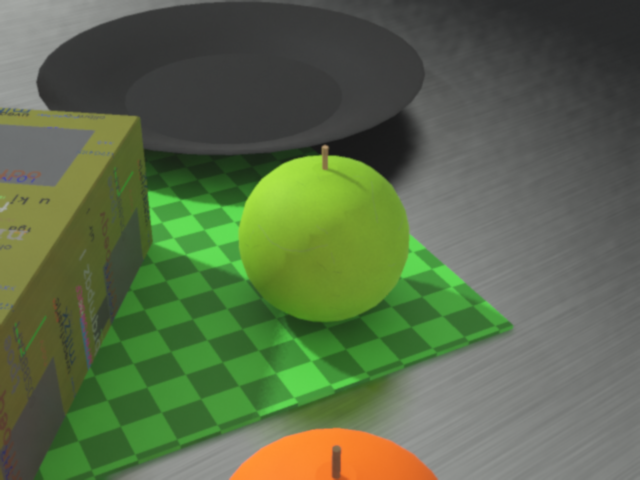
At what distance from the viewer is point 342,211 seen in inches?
15.24

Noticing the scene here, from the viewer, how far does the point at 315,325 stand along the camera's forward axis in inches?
16.74

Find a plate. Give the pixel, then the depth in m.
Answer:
[235, 76], 0.645 m

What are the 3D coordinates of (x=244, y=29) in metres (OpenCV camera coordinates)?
(-0.055, -0.152, 0.695)

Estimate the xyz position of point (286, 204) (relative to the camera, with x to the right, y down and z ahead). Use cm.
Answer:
(-1.4, -1.4, 39.1)

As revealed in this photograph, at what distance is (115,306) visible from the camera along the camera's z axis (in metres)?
0.427

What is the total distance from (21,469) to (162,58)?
1.275 feet

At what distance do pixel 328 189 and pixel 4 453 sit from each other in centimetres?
15.9

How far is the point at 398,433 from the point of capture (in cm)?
37.2

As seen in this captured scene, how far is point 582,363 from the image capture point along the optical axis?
1.339ft

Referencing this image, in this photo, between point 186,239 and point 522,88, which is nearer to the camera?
point 186,239

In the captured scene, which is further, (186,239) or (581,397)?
(186,239)

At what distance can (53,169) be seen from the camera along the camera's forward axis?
398mm

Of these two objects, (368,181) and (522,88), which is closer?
(368,181)

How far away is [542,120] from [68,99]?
0.964 ft

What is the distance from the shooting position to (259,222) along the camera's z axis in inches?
15.62

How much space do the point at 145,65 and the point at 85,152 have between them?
257 mm

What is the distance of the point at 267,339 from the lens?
417mm
